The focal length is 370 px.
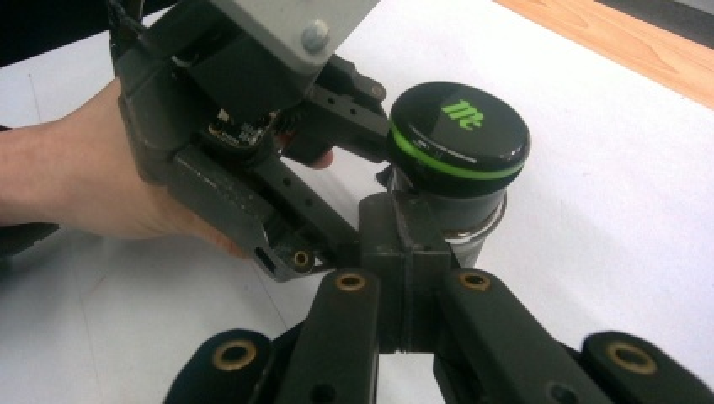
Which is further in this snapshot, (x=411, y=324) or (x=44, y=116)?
(x=44, y=116)

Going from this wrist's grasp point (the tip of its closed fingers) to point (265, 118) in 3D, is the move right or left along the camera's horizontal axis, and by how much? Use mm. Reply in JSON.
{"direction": "left", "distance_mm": 37}

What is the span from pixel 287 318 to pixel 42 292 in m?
0.15

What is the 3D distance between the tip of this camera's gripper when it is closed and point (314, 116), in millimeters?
58

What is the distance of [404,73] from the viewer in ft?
0.95

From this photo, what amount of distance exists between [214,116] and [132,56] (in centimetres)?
3.2

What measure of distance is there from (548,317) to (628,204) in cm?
8.8

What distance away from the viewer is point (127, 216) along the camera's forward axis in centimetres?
14.4

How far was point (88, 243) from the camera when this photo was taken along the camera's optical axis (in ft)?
0.74

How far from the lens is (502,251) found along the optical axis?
0.653 feet

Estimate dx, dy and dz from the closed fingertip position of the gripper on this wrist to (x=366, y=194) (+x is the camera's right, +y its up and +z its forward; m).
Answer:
(-0.003, 0.011, 0.117)

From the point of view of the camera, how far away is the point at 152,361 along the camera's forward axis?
183mm

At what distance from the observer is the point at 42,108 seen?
30.2 cm

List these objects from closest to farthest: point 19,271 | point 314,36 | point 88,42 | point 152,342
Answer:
1. point 314,36
2. point 152,342
3. point 19,271
4. point 88,42

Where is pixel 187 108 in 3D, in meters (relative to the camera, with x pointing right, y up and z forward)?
(-0.049, 0.027, 0.106)

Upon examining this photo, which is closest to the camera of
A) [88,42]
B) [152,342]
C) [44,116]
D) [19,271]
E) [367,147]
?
[367,147]

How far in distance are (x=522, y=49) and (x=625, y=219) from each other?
6.34 inches

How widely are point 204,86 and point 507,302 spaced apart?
89mm

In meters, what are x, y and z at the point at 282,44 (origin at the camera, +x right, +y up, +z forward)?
(-0.014, 0.029, 0.068)

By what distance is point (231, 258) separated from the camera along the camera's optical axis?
212mm

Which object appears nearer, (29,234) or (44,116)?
(29,234)

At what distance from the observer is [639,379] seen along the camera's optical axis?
50 mm

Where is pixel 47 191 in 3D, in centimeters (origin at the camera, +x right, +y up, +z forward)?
(-12.1, 0.4, 14.2)

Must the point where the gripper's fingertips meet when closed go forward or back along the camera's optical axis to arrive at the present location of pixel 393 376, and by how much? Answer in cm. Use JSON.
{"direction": "forward", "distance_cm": 5.8}

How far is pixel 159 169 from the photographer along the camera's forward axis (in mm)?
108

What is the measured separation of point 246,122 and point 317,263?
0.05m
